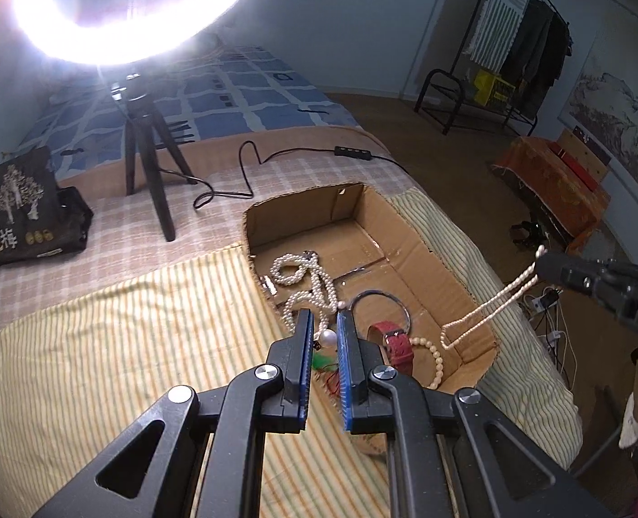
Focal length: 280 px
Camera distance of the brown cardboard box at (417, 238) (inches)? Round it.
12 in
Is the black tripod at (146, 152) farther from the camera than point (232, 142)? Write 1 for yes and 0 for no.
0
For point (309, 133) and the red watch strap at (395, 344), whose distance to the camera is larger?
point (309, 133)
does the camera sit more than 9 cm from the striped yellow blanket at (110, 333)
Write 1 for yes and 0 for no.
1
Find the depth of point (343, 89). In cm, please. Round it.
165 cm
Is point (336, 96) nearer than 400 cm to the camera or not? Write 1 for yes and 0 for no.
1
